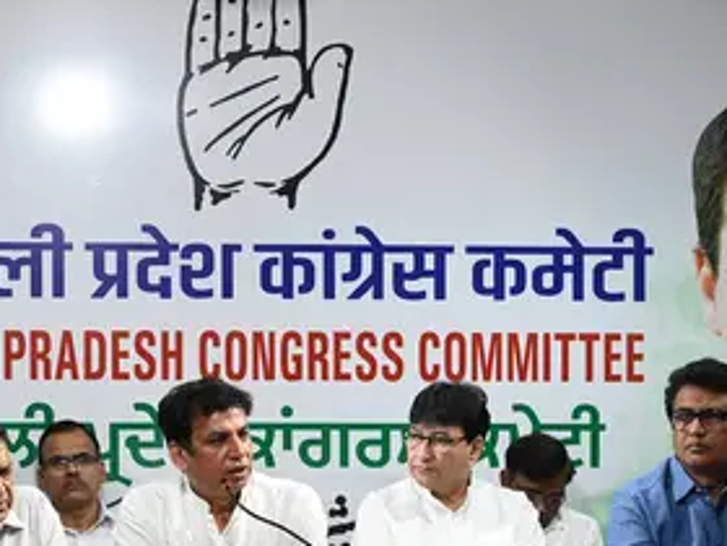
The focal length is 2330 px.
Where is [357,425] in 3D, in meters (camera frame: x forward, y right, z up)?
(7.25, -0.02, -0.47)

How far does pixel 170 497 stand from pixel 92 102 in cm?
130

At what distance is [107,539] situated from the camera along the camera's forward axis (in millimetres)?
7058

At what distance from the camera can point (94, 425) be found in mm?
7119

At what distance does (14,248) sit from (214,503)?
1085 mm

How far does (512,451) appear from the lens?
23.9 feet

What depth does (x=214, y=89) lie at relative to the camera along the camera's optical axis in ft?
23.6

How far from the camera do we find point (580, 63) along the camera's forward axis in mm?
7390

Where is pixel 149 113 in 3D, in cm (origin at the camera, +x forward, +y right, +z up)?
(716, -66, 49)

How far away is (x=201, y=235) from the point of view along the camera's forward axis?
23.5 feet

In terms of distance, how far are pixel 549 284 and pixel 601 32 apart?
32.1 inches

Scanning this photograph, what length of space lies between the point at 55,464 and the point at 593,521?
1684mm

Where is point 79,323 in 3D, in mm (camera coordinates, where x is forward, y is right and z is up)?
(7129, -873, -155)

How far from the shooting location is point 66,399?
7113mm

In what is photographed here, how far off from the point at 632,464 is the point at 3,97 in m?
2.27

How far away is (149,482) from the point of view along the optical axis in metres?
7.13

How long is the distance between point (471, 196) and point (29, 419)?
1.54 metres

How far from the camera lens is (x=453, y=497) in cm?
671
